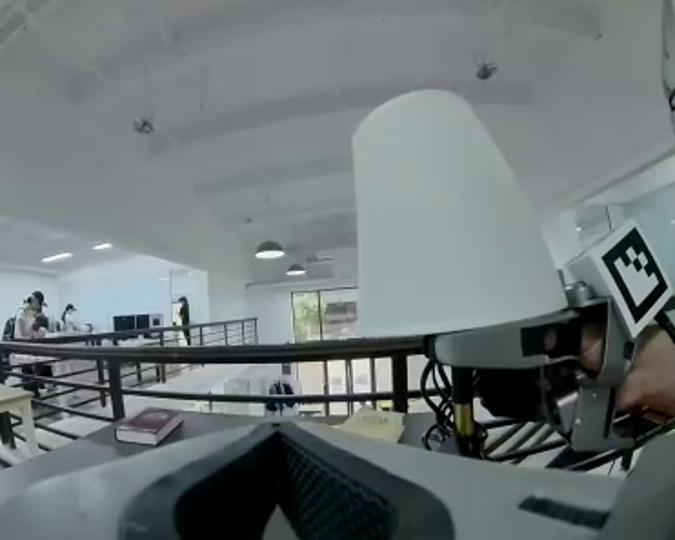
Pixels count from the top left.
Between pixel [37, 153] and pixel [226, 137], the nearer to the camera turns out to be pixel [37, 153].
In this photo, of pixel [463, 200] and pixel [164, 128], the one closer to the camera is pixel [463, 200].
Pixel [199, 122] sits ten feet from the camera.
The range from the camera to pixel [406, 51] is nine feet.
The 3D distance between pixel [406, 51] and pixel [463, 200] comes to twelve feet.
